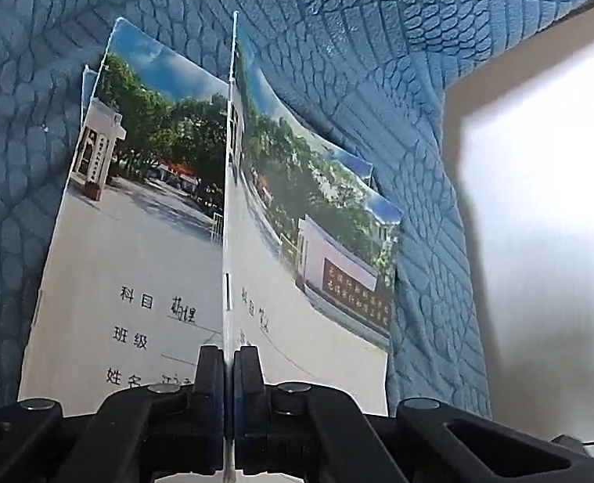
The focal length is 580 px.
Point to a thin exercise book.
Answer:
[235, 212]

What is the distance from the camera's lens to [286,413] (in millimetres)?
108

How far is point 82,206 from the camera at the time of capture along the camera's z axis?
20.8cm

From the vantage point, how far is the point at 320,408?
0.101 m

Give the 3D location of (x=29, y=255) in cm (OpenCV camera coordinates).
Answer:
(-9.4, 0.5, 19.1)

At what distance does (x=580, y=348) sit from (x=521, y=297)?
0.071 meters

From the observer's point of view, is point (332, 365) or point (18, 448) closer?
point (18, 448)

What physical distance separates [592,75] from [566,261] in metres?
0.158

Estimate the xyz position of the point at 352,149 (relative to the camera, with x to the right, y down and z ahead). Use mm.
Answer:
(33, -53, 338)

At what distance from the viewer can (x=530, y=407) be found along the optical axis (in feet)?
1.482

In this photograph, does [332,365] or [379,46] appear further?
[379,46]

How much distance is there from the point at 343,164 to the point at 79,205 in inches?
6.44

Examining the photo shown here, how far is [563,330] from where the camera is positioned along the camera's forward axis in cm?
44.1

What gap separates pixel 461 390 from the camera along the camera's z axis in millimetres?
356

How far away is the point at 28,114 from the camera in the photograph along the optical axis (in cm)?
20.3

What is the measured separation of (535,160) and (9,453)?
0.487m

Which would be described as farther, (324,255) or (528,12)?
(528,12)

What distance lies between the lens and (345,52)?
0.367 metres
